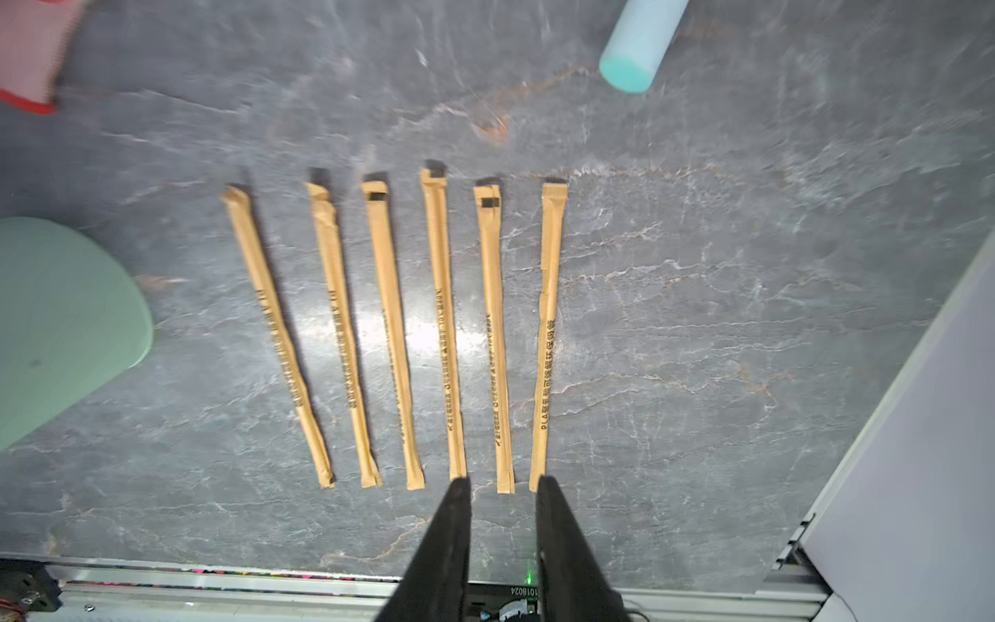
To grasp the laid-out straws at x=447, y=324, the jaws have to slide left.
The forward distance from the fingertips along the gripper's axis to the laid-out straws at x=447, y=324 is 14.0 cm.
